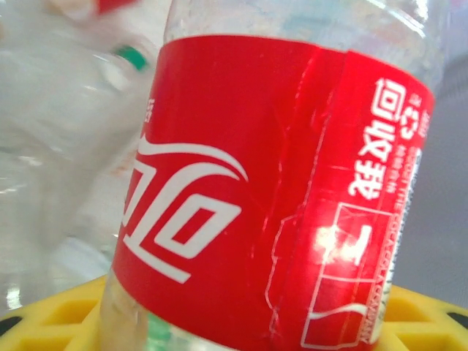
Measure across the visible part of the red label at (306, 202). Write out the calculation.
Physical size ≈ 5.3 cm
Endpoints: (135, 164), (400, 224)
Apparent size = √((400 - 135)² + (224 - 164)²) = 272 px
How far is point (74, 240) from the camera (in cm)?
19.0
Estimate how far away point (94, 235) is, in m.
0.19
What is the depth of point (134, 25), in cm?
33.3
